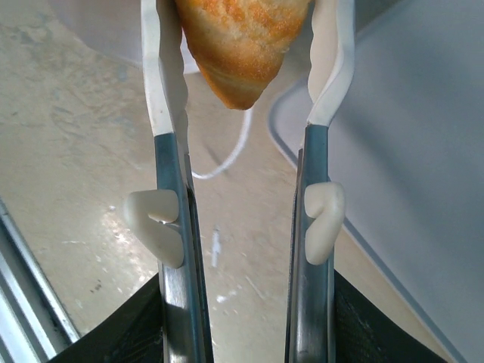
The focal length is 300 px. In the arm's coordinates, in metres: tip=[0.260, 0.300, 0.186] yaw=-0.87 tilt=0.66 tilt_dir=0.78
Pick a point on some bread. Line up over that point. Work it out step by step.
Bread: pixel (239, 39)
Going straight down, the gripper lands at: (260, 249)
Error right in the image ≈ -0.001 m
Error up in the image ≈ 0.086 m
Image right, in the arm's axes = (cos(yaw), sin(yaw)) = (cos(-0.87), sin(-0.87)) = (0.645, -0.764)
Image up, in the arm's axes = (-sin(yaw), cos(yaw)) = (0.764, 0.645)
Move = error right · image right + error up · image up = -0.001 · (0.645, -0.764) + 0.086 · (0.764, 0.645) = (0.065, 0.056) m
New position = tip + move = (0.260, 0.300) + (0.065, 0.056) = (0.325, 0.356) m
Distance to move = √(0.065² + 0.056²) = 0.086 m
Lined up before the move (within 0.02 m)? 0.086 ≥ 0.02, so no
